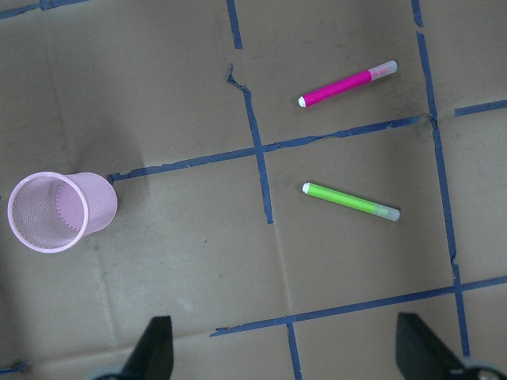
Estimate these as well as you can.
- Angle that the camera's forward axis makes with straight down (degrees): 5
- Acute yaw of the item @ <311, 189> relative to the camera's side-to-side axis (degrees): 17
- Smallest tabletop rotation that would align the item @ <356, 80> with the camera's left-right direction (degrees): 22
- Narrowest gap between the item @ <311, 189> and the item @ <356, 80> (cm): 10.0
